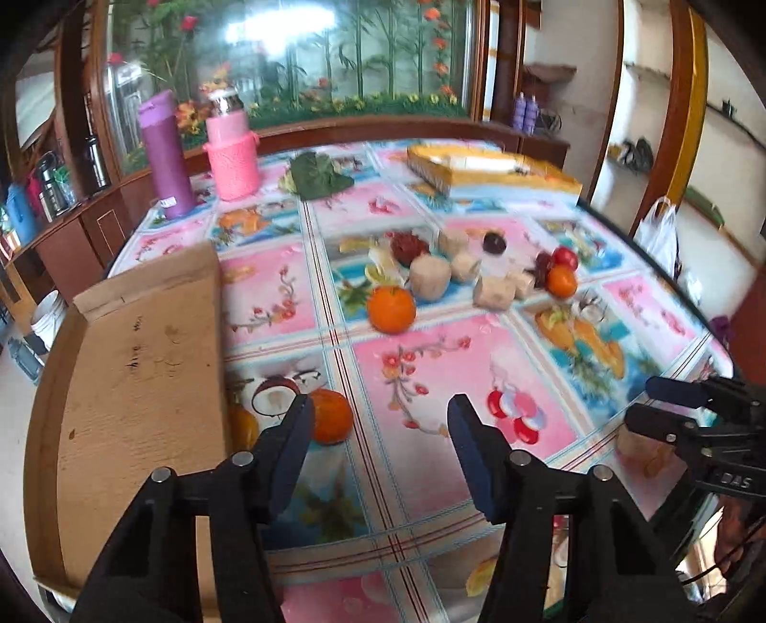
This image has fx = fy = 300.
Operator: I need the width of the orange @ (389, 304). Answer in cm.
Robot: Probably around 3.5 cm.
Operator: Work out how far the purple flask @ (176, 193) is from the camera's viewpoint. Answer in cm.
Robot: That's 36.0 cm.
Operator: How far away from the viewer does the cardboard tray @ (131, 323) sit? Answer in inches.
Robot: 8.5 in from the camera.
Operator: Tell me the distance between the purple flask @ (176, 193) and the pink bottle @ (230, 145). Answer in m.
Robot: Straight line: 0.122 m.
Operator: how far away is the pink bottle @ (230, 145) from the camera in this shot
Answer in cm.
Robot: Roughly 33.8 cm.
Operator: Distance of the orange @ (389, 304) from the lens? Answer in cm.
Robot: It's about 20.6 cm away.
